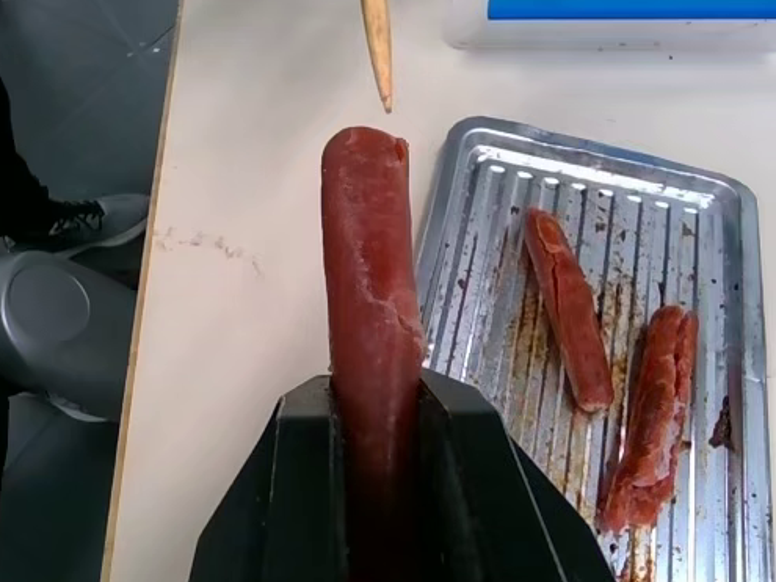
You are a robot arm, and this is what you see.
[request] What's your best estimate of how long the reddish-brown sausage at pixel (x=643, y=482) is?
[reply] About 83 millimeters
